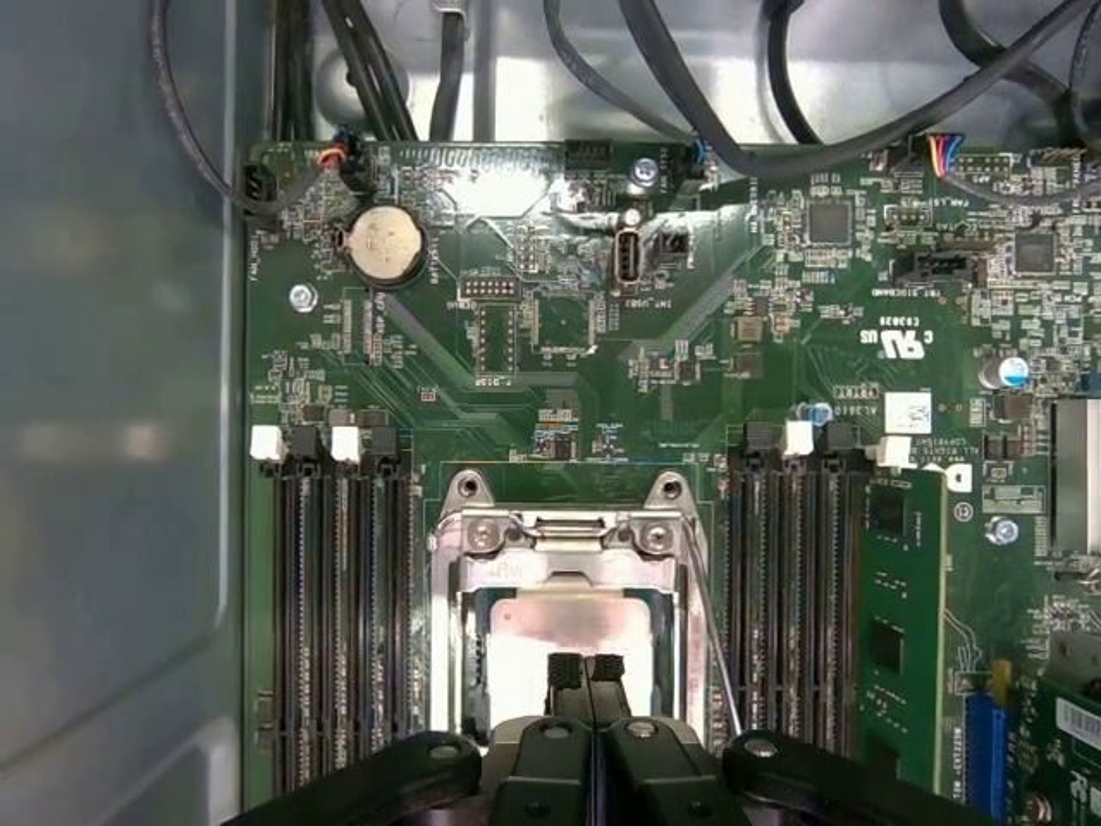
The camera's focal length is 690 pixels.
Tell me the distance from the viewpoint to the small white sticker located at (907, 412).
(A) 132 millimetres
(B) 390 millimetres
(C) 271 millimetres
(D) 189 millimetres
(D) 189 millimetres
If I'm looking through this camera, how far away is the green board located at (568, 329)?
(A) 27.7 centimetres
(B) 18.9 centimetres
(B) 18.9 centimetres
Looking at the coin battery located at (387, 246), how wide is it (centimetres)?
2.3 centimetres
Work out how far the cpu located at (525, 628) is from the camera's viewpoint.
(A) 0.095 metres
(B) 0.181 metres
(B) 0.181 metres
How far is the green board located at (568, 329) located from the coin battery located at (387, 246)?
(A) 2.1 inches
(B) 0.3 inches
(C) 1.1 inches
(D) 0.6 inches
(A) 2.1 inches
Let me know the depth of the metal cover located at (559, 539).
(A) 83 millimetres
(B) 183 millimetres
(B) 183 millimetres
